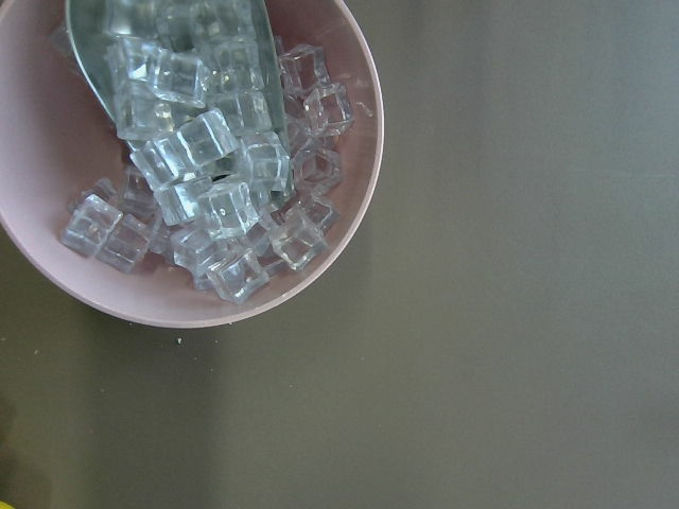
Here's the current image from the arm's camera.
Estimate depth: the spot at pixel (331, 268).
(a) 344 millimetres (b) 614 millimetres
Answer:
a
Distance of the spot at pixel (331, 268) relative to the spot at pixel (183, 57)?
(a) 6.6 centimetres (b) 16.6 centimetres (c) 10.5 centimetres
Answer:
b
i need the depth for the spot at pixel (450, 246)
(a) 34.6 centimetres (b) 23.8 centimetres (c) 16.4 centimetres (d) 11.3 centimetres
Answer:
a
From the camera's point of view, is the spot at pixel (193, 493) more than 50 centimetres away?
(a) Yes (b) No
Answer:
b
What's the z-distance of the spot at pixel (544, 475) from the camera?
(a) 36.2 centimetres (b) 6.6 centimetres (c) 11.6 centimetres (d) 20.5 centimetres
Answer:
a
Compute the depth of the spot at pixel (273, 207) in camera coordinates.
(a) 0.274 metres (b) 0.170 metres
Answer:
a
